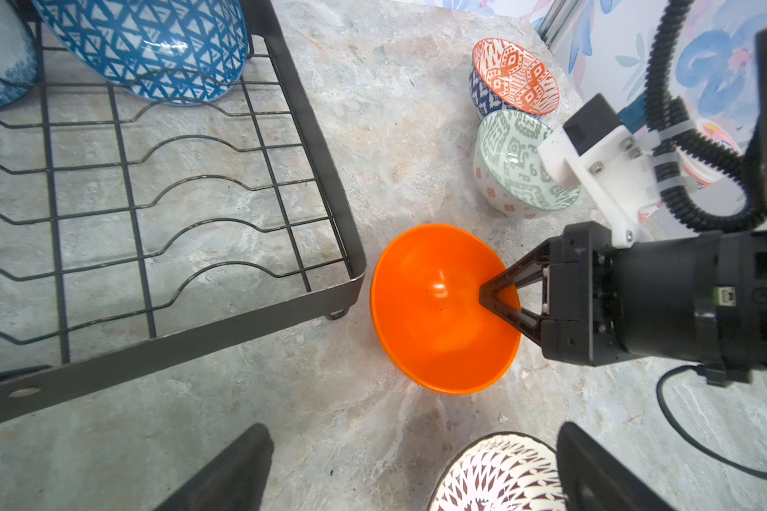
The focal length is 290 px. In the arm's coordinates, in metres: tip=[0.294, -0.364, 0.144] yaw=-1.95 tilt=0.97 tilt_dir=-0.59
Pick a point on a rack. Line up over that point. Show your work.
Rack: at (101, 336)
Going straight down, the gripper lands at: (356, 436)
Error right in the image ≈ -0.164 m
Error up in the image ≈ 0.053 m
Image right, in the arm's axes = (cos(yaw), sin(yaw)) = (cos(-1.95), sin(-1.95)) = (-0.370, -0.929)
Image up, in the arm's axes = (-sin(yaw), cos(yaw)) = (0.929, -0.370)
Move = error right × image right + error up × image up = -0.164 × (-0.370, -0.929) + 0.053 × (0.929, -0.370) = (0.110, 0.133) m
New position = tip + move = (0.294, -0.364) + (0.110, 0.133) = (0.404, -0.231) m
Distance to move = √(0.110² + 0.133²) = 0.173 m
Lined up before moving (within 0.02 m)? 0.173 ≥ 0.02, so no
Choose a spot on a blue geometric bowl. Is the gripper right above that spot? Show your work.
Blue geometric bowl: at (171, 48)
Going straight down, the gripper lands at: (356, 436)
Error right in the image ≈ -0.186 m
Error up in the image ≈ 0.278 m
Image right, in the arm's axes = (cos(yaw), sin(yaw)) = (cos(-1.95), sin(-1.95)) = (-0.370, -0.929)
Image up, in the arm's axes = (-sin(yaw), cos(yaw)) = (0.929, -0.370)
Move = error right × image right + error up × image up = -0.186 × (-0.370, -0.929) + 0.278 × (0.929, -0.370) = (0.327, 0.070) m
New position = tip + move = (0.294, -0.364) + (0.327, 0.070) = (0.621, -0.294) m
Distance to move = √(0.327² + 0.070²) = 0.334 m
Lined up (within 0.02 m)? 0.334 ≥ 0.02, so no
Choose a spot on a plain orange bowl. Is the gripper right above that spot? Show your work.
Plain orange bowl: at (445, 340)
Going straight down, the gripper lands at: (356, 436)
Error right in the image ≈ 0.059 m
Error up in the image ≈ 0.060 m
Image right, in the arm's axes = (cos(yaw), sin(yaw)) = (cos(-1.95), sin(-1.95)) = (-0.370, -0.929)
Image up, in the arm's axes = (-sin(yaw), cos(yaw)) = (0.929, -0.370)
Move = error right × image right + error up × image up = 0.059 × (-0.370, -0.929) + 0.060 × (0.929, -0.370) = (0.034, -0.077) m
New position = tip + move = (0.294, -0.364) + (0.034, -0.077) = (0.328, -0.441) m
Distance to move = √(0.034² + (-0.077)²) = 0.084 m
Lined up (within 0.02 m)? 0.084 ≥ 0.02, so no
